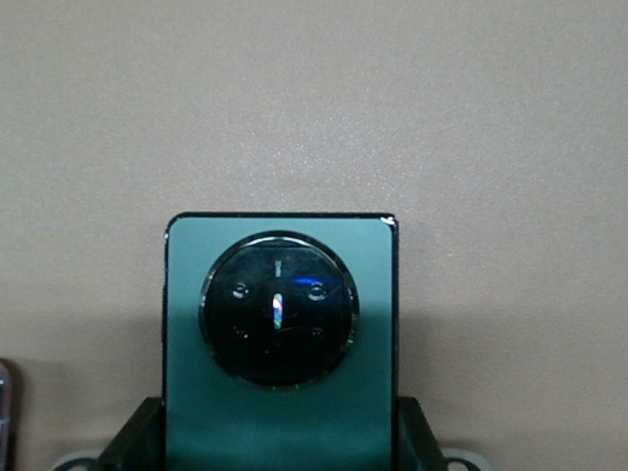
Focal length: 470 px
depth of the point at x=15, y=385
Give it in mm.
148 mm
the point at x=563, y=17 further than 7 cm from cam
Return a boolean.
True
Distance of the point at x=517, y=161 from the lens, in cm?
15 cm
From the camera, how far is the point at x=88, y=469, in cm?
11 cm
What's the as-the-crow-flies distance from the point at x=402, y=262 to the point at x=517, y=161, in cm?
5 cm
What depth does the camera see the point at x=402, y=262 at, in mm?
148 mm
